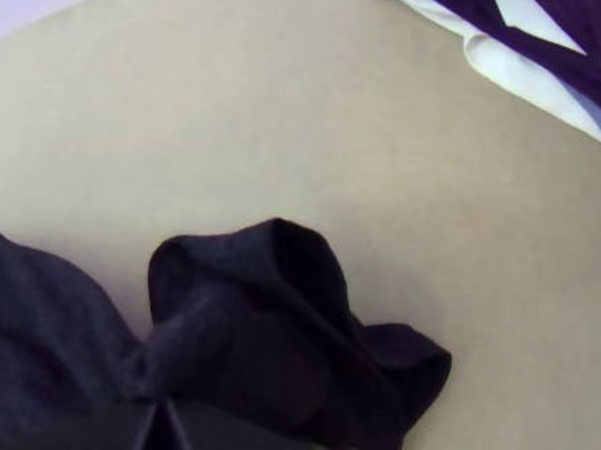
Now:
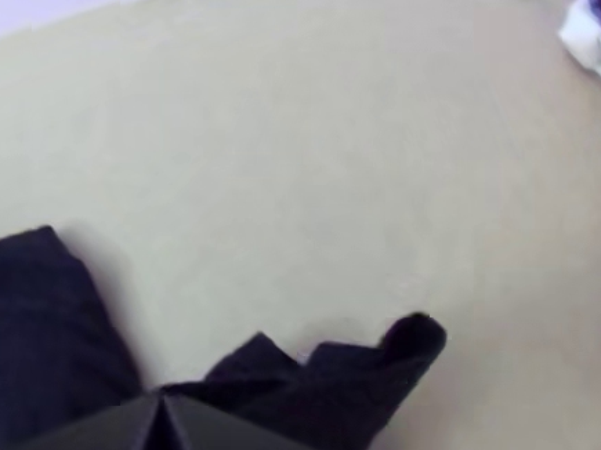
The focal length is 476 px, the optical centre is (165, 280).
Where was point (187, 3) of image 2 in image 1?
[75, 18]
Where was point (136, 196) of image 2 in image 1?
[41, 166]
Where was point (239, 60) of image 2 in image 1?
[109, 54]
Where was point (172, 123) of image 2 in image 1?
[63, 110]
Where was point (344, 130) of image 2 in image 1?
[179, 89]
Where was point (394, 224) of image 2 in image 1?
[212, 146]
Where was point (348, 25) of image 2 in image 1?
[188, 11]
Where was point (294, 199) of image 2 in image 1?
[143, 144]
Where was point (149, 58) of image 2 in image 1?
[48, 66]
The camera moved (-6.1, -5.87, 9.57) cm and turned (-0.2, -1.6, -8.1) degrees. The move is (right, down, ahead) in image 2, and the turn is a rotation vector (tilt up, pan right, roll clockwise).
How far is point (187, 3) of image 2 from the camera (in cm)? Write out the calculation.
In image 1: (75, 18)
Lens distortion: too large to triangulate
Depth by eye ≈ 35.0 cm
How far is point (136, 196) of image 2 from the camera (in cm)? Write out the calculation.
In image 1: (41, 166)
Lens distortion: too large to triangulate
Depth by eye ≈ 28.9 cm
